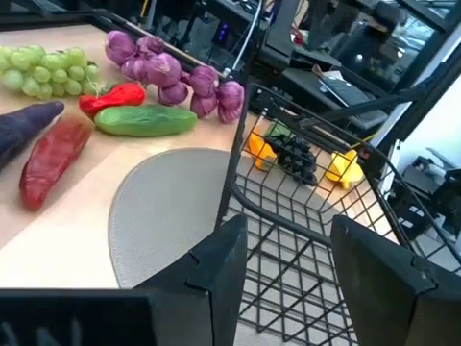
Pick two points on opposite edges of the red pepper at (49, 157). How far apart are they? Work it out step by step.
Real size ≈ 3.4 cm
Edges: (34, 146), (66, 170)
Apparent size = √((66 − 34)² + (170 − 146)²) = 40 px
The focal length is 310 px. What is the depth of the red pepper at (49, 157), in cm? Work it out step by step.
Depth = focal length × real size ÷ apparent size = 310 × 3.4 ÷ 40 = 26.4 cm
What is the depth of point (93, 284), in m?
0.232
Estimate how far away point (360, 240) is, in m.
0.086
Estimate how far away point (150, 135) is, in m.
0.434
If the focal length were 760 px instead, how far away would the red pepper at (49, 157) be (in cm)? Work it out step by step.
Depth = focal length × real size ÷ apparent size = 760 × 3.4 ÷ 40 = 64.6 cm
